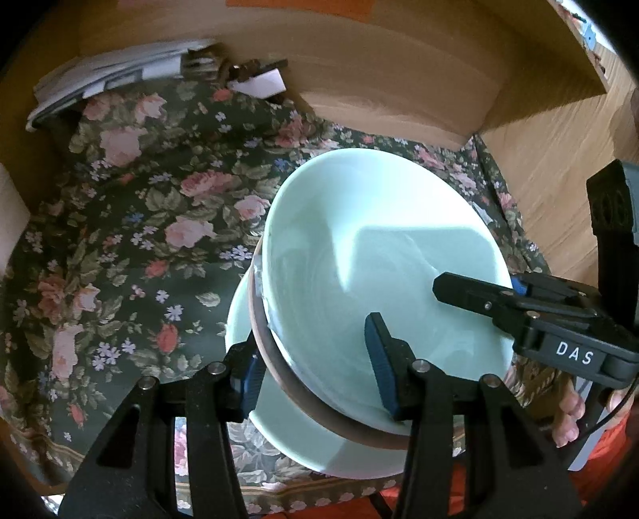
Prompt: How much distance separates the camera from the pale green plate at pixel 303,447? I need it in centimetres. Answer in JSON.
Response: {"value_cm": 10.3}

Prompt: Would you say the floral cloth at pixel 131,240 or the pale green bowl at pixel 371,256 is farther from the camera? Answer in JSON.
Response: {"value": "floral cloth"}

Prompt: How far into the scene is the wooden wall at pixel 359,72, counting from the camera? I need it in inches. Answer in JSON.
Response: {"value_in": 12.0}

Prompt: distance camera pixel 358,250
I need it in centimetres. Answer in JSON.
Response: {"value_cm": 14.8}

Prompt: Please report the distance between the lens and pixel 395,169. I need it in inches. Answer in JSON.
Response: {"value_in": 5.4}

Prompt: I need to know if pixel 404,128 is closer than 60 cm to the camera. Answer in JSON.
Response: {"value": true}

